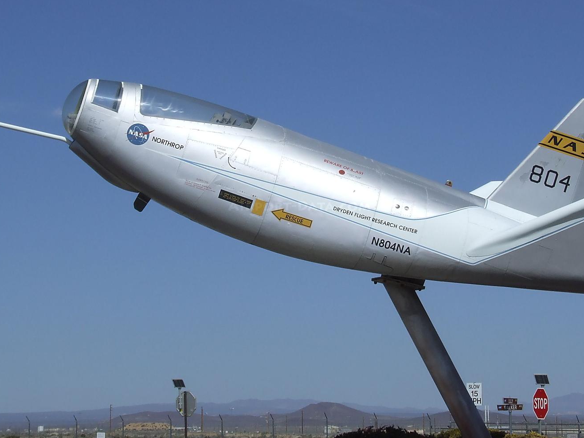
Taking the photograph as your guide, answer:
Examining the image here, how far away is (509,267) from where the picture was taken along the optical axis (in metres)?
17.9

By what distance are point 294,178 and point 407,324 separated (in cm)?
421

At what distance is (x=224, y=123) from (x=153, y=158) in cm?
162

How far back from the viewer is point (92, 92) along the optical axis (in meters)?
17.5

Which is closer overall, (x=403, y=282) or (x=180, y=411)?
(x=403, y=282)

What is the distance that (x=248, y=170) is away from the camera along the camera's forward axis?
1731 centimetres

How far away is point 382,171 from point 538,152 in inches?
153

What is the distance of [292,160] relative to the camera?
17.6 meters

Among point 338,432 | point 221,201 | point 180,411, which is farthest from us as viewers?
point 338,432

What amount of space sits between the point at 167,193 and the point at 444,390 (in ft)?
23.7

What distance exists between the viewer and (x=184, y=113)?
17.7m

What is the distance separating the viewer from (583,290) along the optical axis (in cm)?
1827

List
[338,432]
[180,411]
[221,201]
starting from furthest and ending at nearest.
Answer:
[338,432]
[180,411]
[221,201]

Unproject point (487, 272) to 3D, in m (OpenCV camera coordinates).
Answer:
(4.10, 1.12, 18.00)

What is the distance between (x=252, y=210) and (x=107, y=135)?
3308 mm

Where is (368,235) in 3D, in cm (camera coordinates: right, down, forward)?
(156, 34, 1749)

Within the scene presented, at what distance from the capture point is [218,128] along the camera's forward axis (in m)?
17.6

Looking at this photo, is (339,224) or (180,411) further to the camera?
(180,411)

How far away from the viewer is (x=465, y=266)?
704 inches

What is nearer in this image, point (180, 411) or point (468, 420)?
point (468, 420)

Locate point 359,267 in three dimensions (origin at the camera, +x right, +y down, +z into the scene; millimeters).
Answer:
(1410, 999, 17880)

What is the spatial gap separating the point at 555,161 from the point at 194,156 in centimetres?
814

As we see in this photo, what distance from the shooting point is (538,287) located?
18291 mm
